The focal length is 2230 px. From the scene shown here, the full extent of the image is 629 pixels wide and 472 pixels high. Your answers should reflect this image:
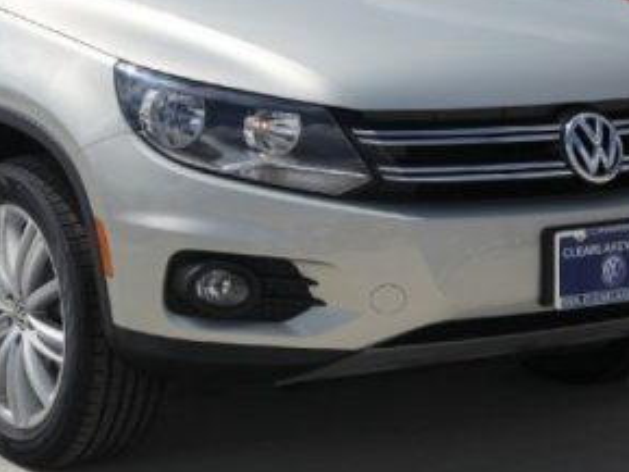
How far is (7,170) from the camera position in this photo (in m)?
5.37

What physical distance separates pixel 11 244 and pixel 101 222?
0.46 m

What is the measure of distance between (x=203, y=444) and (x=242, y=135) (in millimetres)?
1161

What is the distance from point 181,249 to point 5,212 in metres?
0.70

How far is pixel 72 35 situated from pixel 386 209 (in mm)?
919

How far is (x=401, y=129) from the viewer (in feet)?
16.3

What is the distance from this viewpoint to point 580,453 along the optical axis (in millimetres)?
5819

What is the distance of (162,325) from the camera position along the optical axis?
16.3 ft

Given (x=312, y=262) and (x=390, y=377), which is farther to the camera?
(x=390, y=377)

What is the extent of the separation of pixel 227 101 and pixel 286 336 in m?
0.54

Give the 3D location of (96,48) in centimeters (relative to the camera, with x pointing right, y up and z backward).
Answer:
(-51, 44, -519)

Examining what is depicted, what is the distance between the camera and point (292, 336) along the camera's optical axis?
4.94 meters

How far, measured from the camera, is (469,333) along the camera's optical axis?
5.03 m

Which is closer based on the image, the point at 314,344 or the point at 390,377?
the point at 314,344

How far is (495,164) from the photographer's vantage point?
16.5 feet

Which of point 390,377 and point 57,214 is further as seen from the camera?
point 390,377

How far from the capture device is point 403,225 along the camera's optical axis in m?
4.88

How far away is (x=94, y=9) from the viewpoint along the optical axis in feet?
17.4

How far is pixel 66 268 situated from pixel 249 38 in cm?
68

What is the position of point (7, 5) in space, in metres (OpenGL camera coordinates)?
(-0.76, 0.57, -5.51)

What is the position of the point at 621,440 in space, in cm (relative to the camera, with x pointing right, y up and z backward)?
(80, -54, -593)
